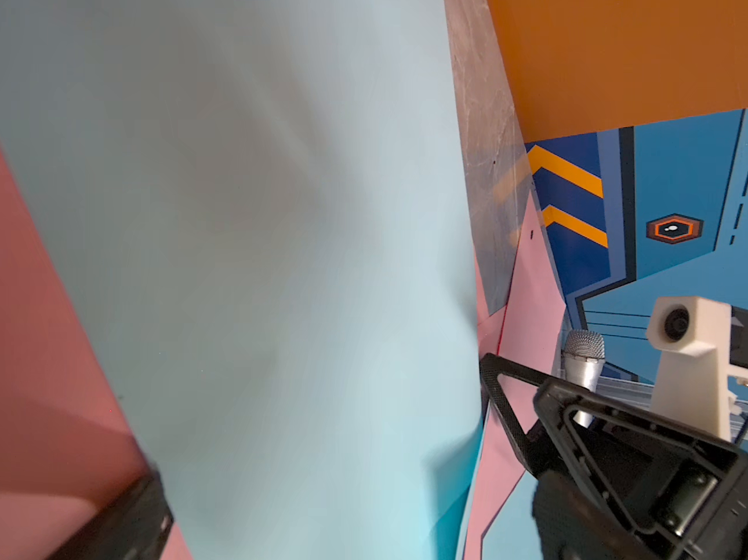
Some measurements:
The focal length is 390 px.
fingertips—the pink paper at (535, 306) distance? 352 mm
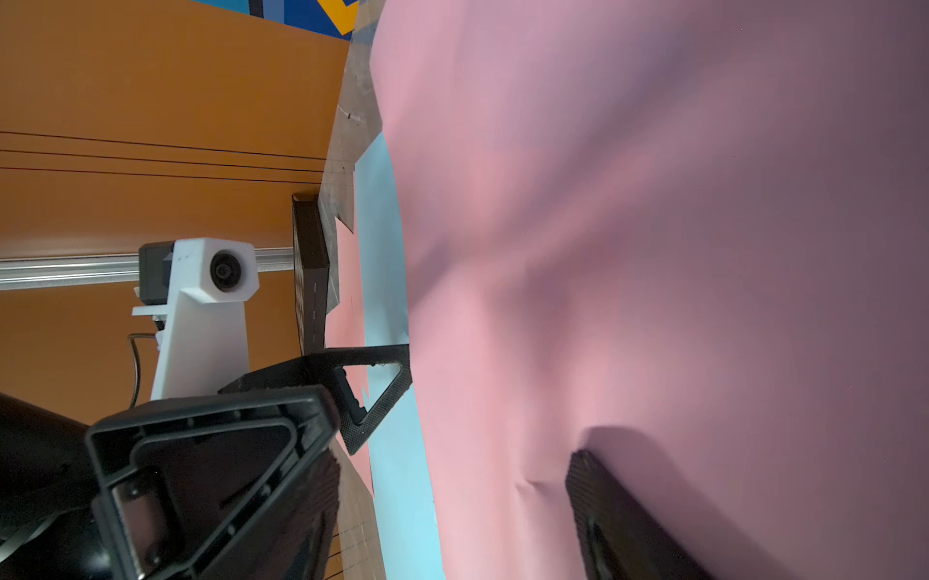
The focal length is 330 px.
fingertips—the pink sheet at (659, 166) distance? 90 mm
